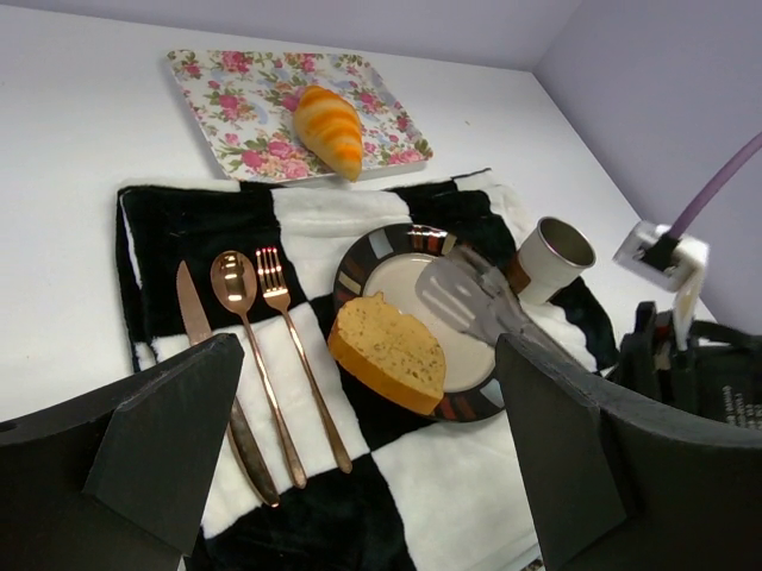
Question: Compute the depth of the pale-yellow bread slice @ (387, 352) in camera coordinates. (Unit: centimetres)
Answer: 39.5

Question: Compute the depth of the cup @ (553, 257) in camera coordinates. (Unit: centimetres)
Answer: 50.4

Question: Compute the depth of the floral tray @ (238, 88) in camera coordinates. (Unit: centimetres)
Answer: 56.8

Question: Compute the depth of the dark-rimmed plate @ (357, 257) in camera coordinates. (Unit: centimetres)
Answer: 47.0

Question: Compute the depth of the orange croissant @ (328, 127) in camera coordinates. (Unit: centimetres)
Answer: 53.0

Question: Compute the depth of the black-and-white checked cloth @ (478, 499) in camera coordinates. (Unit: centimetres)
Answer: 40.6

